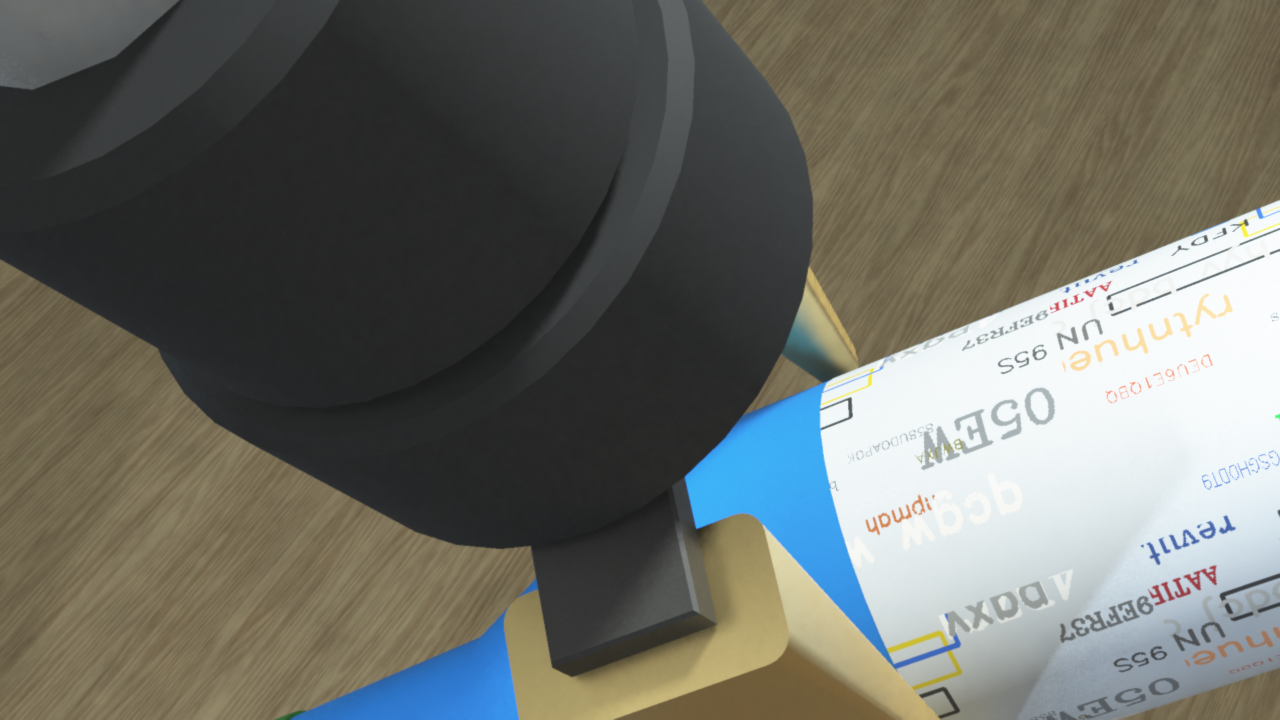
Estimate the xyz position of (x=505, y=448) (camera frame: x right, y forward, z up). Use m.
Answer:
(-0.014, 0.209, -0.010)

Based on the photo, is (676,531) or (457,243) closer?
(457,243)

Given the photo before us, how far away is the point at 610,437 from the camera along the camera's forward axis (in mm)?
215

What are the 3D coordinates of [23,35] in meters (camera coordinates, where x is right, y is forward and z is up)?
(-0.052, 0.164, 0.027)

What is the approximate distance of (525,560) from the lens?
181.4cm

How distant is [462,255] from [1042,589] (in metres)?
0.16

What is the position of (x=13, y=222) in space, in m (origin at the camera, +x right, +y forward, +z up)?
(-0.055, 0.169, 0.012)

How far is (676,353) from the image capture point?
21.2 centimetres

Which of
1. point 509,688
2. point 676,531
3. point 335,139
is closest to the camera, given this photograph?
point 335,139

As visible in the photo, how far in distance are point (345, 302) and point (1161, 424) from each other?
0.17 m

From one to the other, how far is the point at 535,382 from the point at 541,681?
5.1 centimetres

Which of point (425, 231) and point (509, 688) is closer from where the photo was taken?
point (425, 231)

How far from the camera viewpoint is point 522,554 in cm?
181.9

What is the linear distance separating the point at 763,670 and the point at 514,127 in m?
0.08

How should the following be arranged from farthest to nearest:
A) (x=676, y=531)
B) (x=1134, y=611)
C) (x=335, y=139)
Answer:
(x=1134, y=611), (x=676, y=531), (x=335, y=139)

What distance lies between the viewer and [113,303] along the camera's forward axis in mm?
184

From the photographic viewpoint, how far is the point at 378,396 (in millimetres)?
202

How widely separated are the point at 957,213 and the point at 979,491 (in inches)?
72.03

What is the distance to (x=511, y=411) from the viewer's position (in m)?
0.20

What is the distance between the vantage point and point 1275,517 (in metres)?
0.31

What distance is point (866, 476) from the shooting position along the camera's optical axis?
332 millimetres

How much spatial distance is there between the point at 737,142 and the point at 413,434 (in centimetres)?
4.8

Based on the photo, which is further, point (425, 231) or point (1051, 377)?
point (1051, 377)
